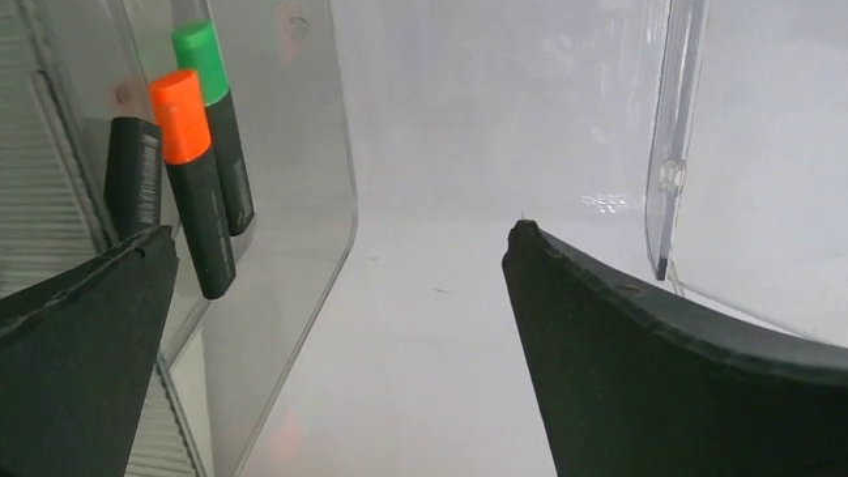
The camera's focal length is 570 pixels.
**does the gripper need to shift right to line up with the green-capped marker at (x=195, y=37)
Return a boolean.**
false

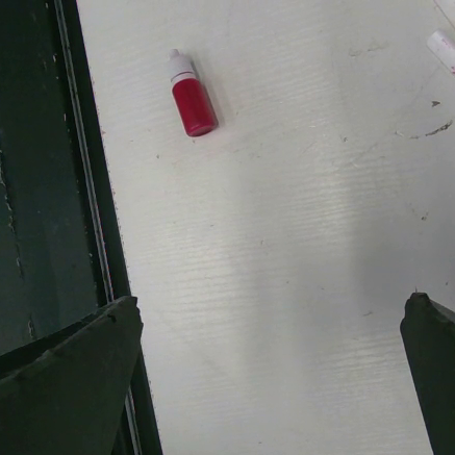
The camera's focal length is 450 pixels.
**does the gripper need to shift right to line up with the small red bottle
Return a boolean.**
false

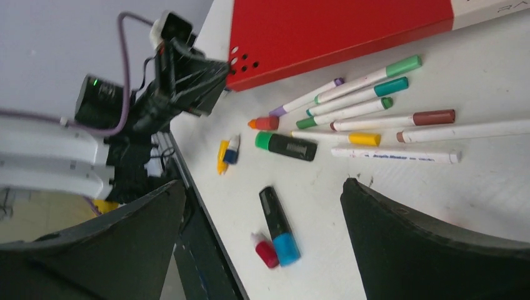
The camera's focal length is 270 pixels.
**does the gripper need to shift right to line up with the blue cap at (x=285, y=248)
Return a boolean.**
true

